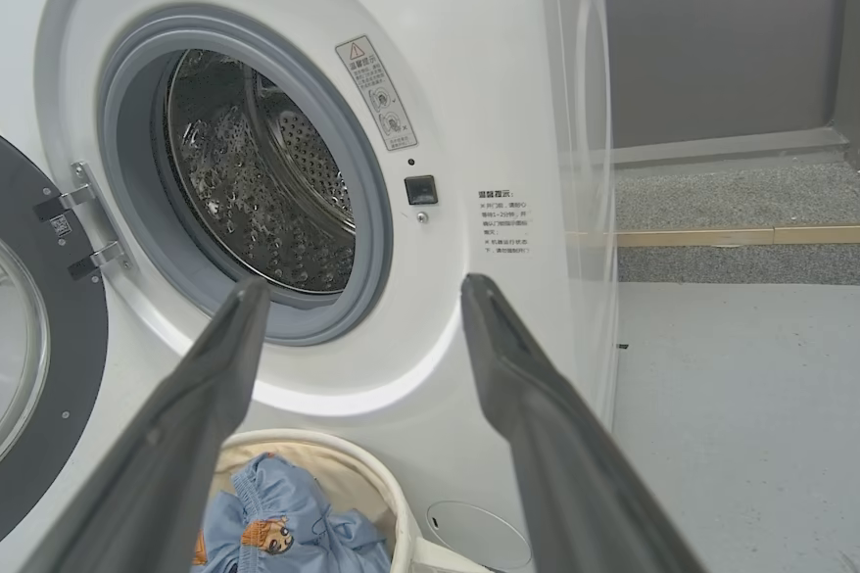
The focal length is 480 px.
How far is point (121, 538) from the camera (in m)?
0.055
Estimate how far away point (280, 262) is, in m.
0.640
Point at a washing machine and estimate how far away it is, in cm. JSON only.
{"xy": [287, 51], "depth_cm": 36.1}
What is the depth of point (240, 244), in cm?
64.2
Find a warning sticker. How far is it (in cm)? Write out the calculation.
Position in the image: (357, 53)
Edge pixels: (350, 40), (407, 147)
Size in pixels = sqrt((407 - 350)^2 + (147 - 40)^2) = 121 px
Real size ≈ 8.5 cm
Distance from the camera = focal length * real size / size in pixels = 480 * 8.5 / 121 = 33.7 cm
